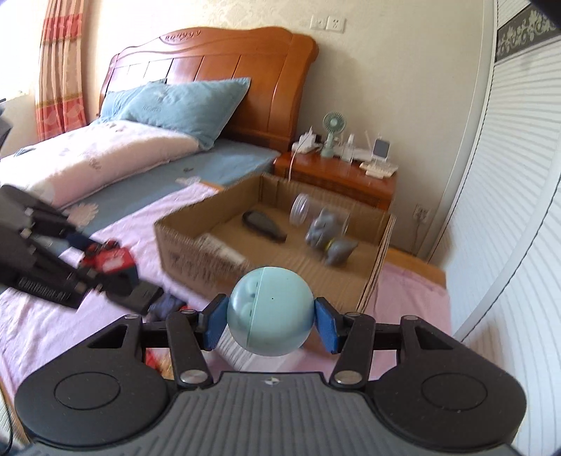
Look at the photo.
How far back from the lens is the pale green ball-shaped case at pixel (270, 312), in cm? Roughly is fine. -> About 11 cm.
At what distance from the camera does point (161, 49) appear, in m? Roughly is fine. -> About 1.27 m.
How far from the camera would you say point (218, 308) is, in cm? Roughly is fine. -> About 11 cm.
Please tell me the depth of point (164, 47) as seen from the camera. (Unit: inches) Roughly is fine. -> About 50 in.
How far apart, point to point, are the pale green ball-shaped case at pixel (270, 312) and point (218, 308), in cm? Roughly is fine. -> About 2 cm.
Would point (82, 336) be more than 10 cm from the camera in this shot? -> Yes.
